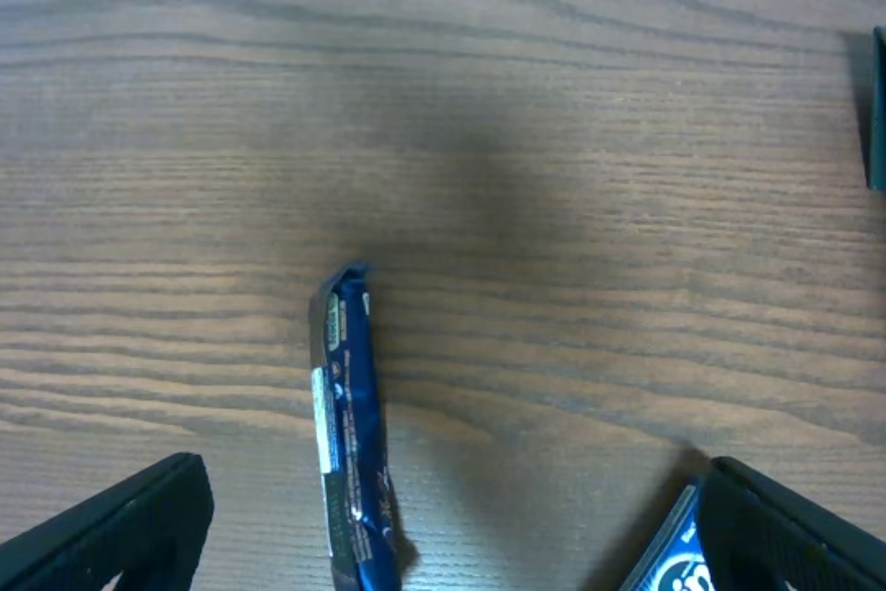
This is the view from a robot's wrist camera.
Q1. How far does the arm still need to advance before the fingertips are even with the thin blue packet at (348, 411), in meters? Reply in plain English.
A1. Moving straight along its axis, the tool tip reaches the level of the thin blue packet at (348, 411) after 0.101 meters.

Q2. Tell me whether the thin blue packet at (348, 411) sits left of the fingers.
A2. Yep

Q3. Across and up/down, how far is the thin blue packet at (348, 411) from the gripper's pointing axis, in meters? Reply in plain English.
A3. The sideways and vertical offset from the gripper's axis to the thin blue packet at (348, 411) is 0.039 meters left and 0.063 meters down.

